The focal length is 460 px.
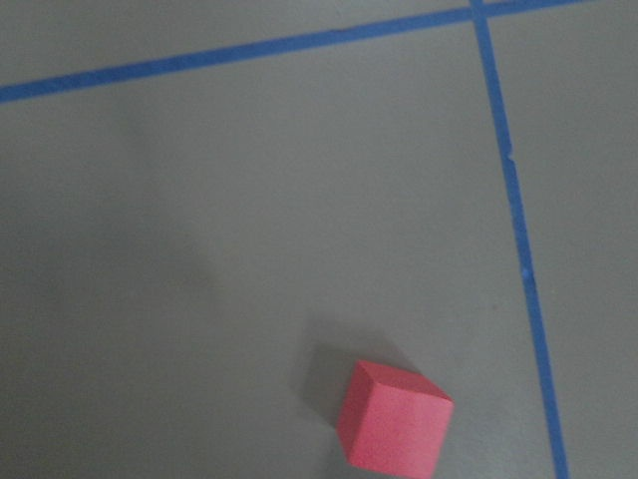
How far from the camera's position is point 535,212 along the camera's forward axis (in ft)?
1.069

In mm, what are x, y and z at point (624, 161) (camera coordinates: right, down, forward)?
(218, -57, 329)

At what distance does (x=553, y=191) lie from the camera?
0.326m

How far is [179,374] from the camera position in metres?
0.298

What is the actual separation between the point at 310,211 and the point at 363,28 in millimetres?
123

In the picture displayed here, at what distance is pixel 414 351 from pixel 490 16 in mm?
234

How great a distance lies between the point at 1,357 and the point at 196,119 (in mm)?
187

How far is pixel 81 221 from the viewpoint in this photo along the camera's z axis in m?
0.284

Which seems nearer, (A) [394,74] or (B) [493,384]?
(A) [394,74]

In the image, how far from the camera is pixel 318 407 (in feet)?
1.008

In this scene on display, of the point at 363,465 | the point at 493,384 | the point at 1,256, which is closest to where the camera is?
the point at 363,465

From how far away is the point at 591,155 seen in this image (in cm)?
32.8

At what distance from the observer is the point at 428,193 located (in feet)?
1.032

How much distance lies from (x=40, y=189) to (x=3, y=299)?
7.0 cm

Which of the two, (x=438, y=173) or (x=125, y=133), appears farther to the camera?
(x=438, y=173)

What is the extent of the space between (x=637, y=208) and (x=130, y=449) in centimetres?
38.1

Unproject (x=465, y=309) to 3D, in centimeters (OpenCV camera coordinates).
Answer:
(10.2, 4.8, 32.2)

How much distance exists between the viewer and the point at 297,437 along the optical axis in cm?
30.6

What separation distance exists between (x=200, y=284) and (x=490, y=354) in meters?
0.206

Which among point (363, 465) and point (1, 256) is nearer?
point (363, 465)

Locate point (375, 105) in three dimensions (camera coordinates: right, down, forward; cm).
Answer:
(3.7, -8.9, 30.3)

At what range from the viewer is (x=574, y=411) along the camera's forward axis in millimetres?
335

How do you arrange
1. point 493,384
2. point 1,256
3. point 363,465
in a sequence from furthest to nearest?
point 493,384 > point 1,256 > point 363,465
